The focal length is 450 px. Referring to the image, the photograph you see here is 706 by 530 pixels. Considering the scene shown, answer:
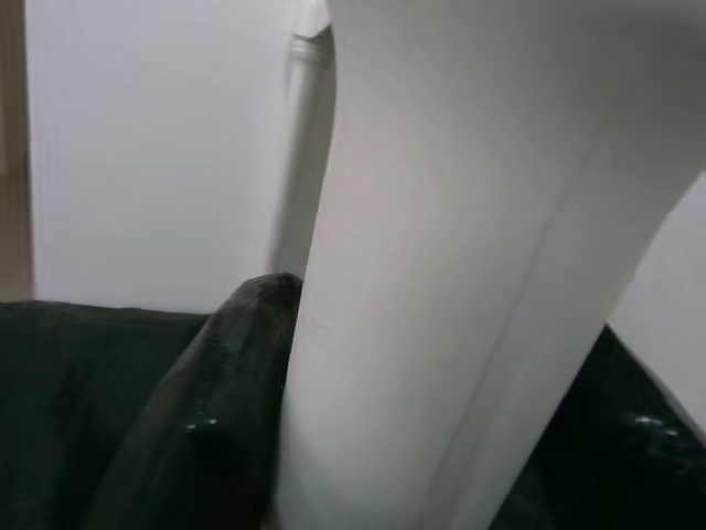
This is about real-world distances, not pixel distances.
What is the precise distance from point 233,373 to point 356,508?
23 millimetres

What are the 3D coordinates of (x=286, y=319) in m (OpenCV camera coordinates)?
(-0.010, 0.008, 0.065)

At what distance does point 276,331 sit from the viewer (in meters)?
0.064

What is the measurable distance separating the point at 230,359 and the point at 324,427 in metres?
0.015

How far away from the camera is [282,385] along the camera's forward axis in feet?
0.209

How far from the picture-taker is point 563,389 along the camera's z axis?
61 mm

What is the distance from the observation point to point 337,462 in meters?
0.058

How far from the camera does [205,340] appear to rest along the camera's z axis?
63mm

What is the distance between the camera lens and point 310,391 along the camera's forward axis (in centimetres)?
6.1

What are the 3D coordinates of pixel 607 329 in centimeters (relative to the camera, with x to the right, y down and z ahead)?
(3.5, 0.9, 6.2)

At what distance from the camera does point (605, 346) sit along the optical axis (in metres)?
0.061

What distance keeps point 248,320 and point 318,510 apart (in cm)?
2.7

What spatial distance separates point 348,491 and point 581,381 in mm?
34

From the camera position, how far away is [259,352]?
0.062 metres

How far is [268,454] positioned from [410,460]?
18 mm

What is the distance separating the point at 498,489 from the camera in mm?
65

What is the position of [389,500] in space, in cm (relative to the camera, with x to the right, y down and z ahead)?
(0.4, 3.1, 5.8)
